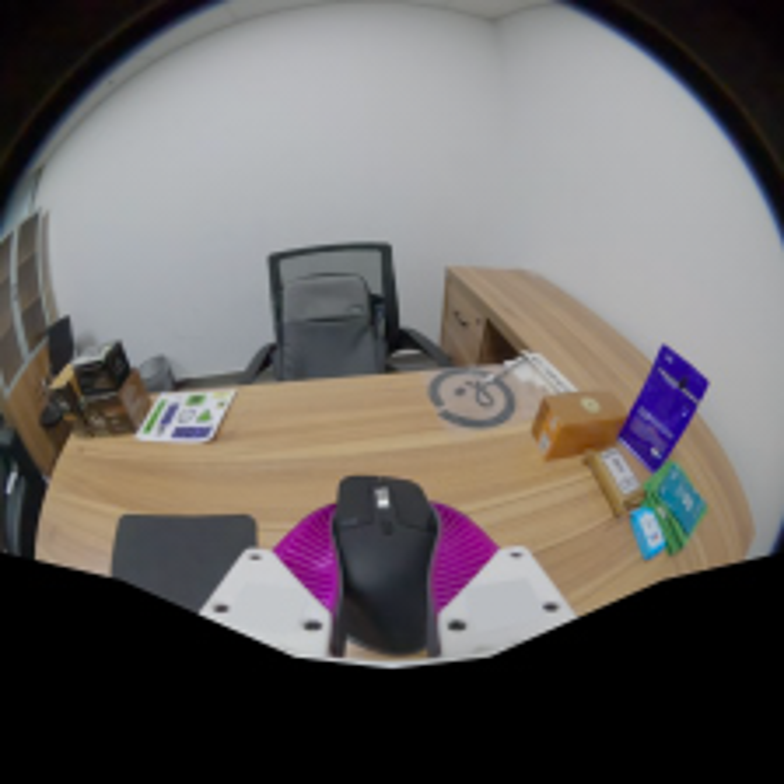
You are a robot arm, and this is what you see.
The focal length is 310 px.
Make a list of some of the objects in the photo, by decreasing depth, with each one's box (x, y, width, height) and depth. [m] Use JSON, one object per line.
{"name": "gray trash bin", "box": [140, 357, 35, 35], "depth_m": 1.589}
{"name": "black office chair", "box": [242, 242, 210, 143], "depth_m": 0.887}
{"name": "white sticker sheet", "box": [136, 388, 98, 56], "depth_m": 0.479}
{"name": "brown cardboard box", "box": [532, 392, 94, 66], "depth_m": 0.378}
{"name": "black mouse pad", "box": [112, 514, 144, 98], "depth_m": 0.269}

